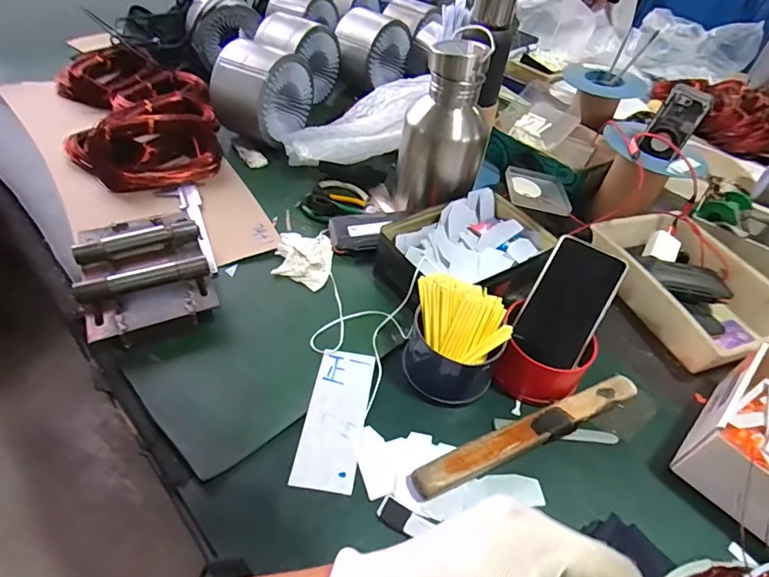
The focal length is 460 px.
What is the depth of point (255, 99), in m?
0.752
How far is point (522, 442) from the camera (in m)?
0.448
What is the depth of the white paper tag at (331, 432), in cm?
46.4
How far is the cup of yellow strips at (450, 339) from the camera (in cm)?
48.7
